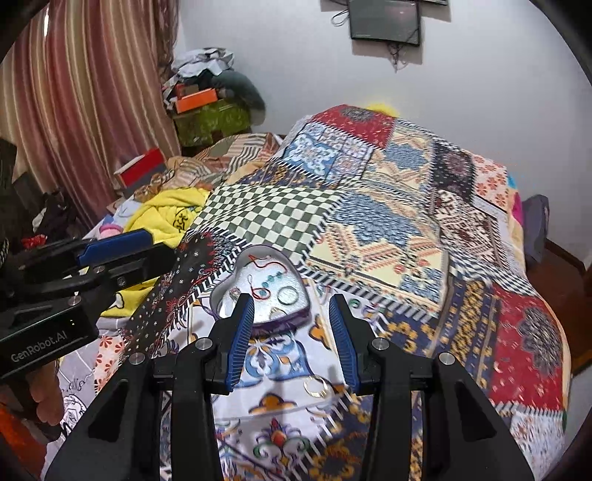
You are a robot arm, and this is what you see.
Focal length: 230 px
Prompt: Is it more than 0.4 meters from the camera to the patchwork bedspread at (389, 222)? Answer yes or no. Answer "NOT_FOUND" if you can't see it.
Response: no

